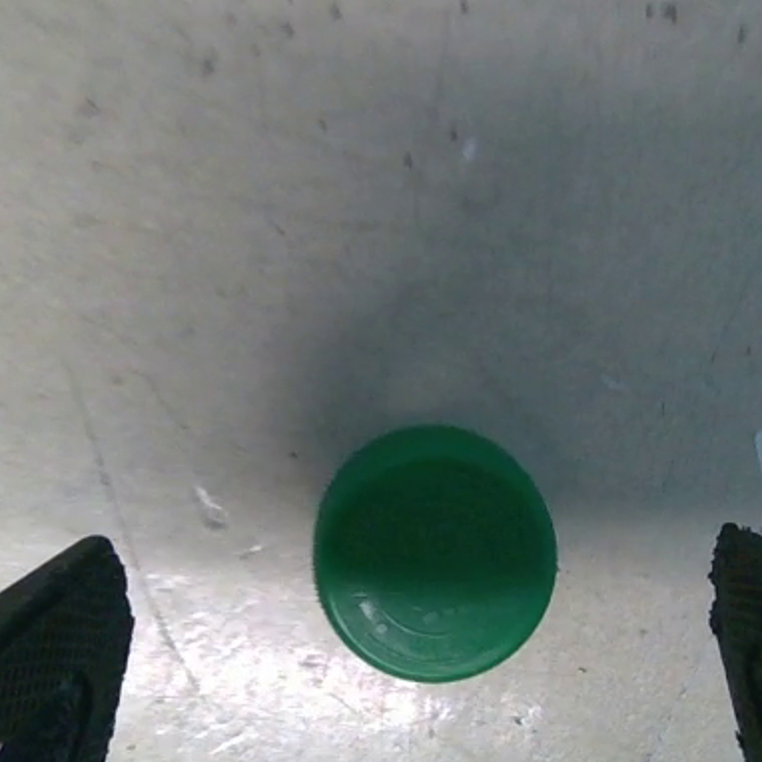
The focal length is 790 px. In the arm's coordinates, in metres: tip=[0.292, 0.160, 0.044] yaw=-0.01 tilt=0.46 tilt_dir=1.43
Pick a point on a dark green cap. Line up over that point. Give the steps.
Dark green cap: at (435, 553)
Spot straight below the gripper: (409, 515)
Error right in the image ≈ 0.004 m
Error up in the image ≈ -0.006 m
Image right, in the arm's axes = (cos(yaw), sin(yaw)) = (cos(-0.01), sin(-0.01)) = (1.000, -0.010)
Image up, in the arm's axes = (-sin(yaw), cos(yaw)) = (0.010, 1.000)
Move = error right × image right + error up × image up = 0.004 × (1.000, -0.010) + (-0.006) × (0.010, 1.000) = (0.004, -0.006) m
Target = tip + move = (0.292, 0.160) + (0.004, -0.006) = (0.296, 0.154) m
Distance to move = √(0.004² + (-0.006)²) = 0.007 m
Lined up to begin with (within 0.02 m)? 0.007 < 0.02, so yes
